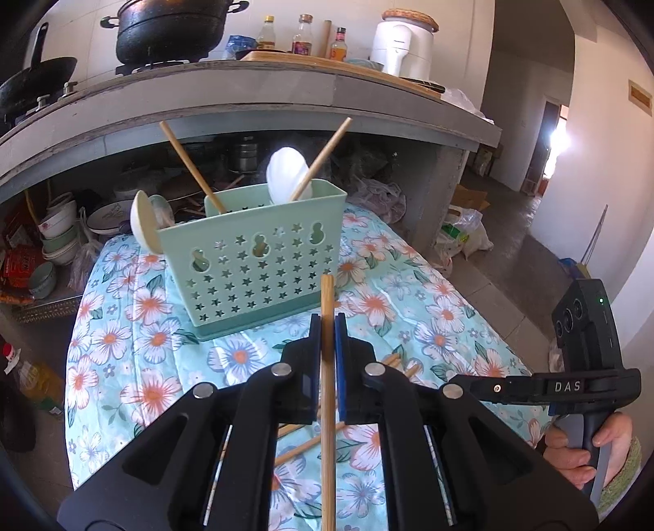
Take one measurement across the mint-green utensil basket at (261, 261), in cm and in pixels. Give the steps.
Actual span ≈ 15.3 cm
Opposite edges: (243, 187), (282, 317)
Span in pixels = sqrt((282 - 243)^2 + (317 - 187)^2) = 136 px
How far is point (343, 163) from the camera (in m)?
0.768
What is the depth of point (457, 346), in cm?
28.3
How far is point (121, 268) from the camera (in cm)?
29.4
